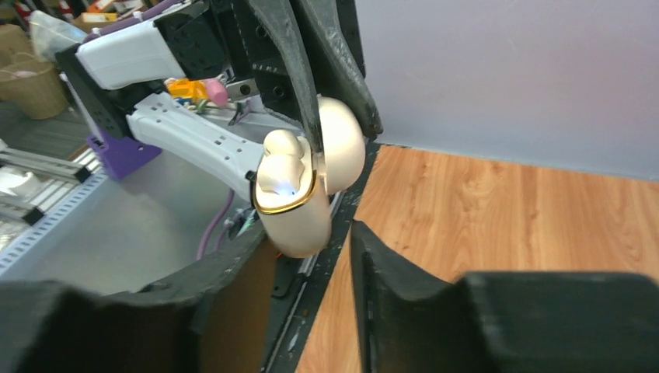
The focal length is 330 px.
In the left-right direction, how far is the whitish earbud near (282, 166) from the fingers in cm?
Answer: Left by 0.8 centimeters
